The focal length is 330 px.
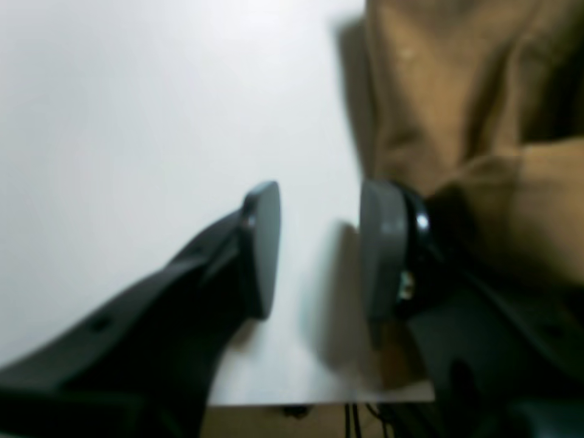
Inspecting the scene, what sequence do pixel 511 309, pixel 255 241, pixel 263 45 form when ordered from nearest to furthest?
pixel 511 309, pixel 255 241, pixel 263 45

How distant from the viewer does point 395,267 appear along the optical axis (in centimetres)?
8.1

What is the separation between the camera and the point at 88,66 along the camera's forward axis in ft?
0.37

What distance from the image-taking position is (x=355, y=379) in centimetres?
13.7

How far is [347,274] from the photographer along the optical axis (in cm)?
13.2

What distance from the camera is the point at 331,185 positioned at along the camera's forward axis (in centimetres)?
12.8

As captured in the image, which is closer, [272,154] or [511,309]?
[511,309]

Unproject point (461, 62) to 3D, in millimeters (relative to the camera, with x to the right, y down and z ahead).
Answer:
(57, -53, 107)

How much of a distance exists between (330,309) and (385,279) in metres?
0.06

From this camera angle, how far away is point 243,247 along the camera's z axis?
8.5 centimetres

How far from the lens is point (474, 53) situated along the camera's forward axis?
10.7cm

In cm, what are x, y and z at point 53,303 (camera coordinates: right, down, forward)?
(-8.0, 2.9, 11.9)

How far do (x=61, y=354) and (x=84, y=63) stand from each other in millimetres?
96

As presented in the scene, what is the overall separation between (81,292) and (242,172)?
6.8 cm

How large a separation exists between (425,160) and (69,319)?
0.435 feet

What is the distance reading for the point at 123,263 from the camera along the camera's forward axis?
12.1 centimetres

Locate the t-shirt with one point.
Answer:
[536, 212]

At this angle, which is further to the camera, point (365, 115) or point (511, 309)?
point (365, 115)
